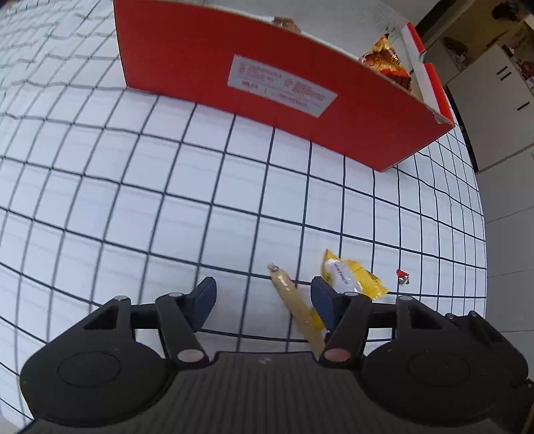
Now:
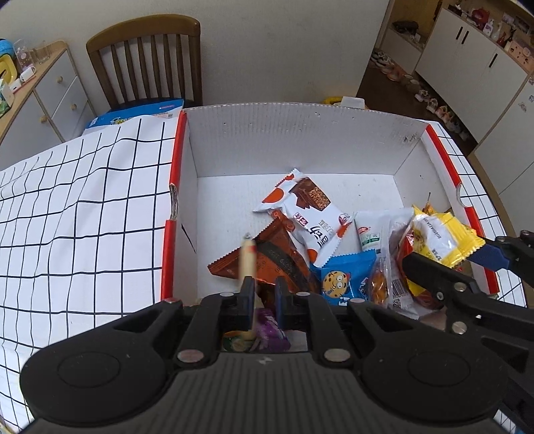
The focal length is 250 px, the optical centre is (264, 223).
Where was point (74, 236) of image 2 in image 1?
[86, 17]
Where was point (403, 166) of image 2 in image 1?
hidden
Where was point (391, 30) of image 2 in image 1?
[440, 42]
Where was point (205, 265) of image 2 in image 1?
hidden
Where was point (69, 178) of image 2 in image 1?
out of view
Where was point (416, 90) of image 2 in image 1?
hidden
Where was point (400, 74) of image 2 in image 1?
hidden
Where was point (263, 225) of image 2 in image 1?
hidden
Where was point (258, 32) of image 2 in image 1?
out of view
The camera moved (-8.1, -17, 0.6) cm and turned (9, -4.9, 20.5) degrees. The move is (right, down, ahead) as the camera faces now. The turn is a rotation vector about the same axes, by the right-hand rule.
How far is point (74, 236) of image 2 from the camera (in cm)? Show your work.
Same point in image 1: (86, 17)
Lens distortion: too large to triangulate
Depth ≈ 24.2 cm
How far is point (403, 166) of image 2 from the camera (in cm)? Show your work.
Same point in image 1: hidden, so can't triangulate
Depth ≈ 29.5 cm
